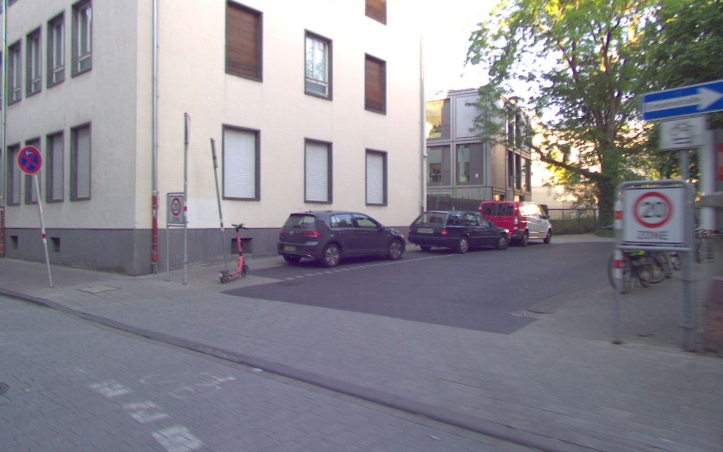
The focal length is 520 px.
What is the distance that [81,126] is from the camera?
14219 mm

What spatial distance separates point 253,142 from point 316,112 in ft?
9.27

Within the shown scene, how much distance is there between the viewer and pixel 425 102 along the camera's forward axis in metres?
22.5

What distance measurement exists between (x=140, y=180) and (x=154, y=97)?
6.64ft

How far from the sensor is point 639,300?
8271mm

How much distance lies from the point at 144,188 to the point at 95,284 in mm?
2470

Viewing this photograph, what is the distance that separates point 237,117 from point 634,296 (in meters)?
10.9

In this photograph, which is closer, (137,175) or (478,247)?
(137,175)

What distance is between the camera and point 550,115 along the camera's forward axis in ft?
115

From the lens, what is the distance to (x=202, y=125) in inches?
545

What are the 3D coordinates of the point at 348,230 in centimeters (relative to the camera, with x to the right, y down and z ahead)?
(-35, 13, 1409)

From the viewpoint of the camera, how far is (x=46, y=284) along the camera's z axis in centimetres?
1172

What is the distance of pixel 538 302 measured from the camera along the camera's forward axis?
27.8ft

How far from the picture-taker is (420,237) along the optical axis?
17822mm

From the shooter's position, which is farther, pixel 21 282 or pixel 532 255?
pixel 532 255

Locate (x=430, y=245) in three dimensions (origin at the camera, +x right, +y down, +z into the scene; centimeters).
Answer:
(234, 64, 1779)

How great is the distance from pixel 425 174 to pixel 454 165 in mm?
17170

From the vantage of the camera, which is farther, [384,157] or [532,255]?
[384,157]

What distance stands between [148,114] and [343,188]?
24.3ft

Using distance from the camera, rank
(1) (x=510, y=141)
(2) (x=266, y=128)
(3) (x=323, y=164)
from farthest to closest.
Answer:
(1) (x=510, y=141)
(3) (x=323, y=164)
(2) (x=266, y=128)

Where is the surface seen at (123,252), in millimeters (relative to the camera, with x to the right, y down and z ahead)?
(-5798, 619, 12638)

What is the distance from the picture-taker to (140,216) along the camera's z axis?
12.5 metres

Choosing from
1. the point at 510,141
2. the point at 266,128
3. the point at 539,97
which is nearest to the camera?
the point at 266,128
